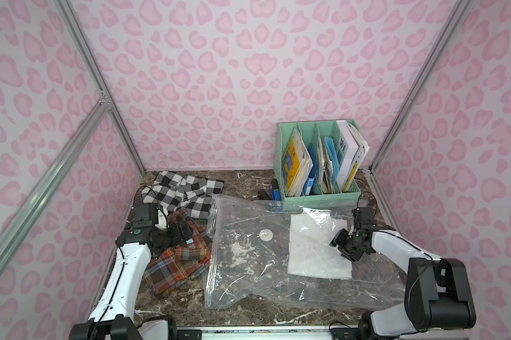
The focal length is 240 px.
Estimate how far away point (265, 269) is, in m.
0.828
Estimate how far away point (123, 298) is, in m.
0.441
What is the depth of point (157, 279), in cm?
86.0
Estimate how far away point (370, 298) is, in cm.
82.0
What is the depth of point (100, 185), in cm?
94.7
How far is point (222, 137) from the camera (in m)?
1.129
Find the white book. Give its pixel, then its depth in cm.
(347, 166), 101.1 cm
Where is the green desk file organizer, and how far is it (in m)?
(314, 162), 0.894 m
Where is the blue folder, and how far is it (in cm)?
(331, 153), 94.6 cm
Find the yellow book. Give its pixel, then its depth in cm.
(297, 163), 95.7 cm
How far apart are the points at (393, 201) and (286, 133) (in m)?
0.599
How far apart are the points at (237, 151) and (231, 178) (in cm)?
13.8
